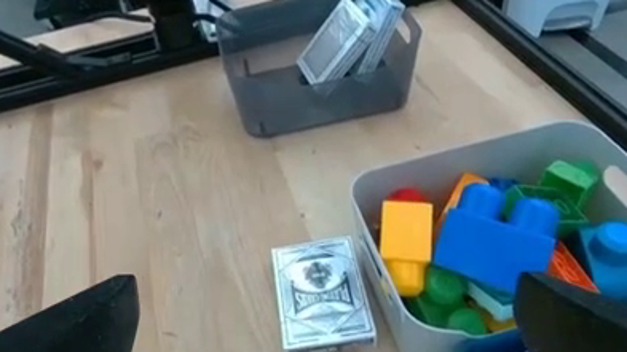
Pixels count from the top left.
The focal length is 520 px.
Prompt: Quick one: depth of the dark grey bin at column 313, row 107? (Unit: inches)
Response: 21.0

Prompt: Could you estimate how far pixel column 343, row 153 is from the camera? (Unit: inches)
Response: 20.5

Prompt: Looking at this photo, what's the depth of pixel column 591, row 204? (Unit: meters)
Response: 0.403

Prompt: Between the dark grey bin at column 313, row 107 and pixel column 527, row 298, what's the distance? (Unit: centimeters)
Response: 44.1

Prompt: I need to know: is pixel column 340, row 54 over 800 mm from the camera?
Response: no

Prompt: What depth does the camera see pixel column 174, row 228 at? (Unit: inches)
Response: 18.3

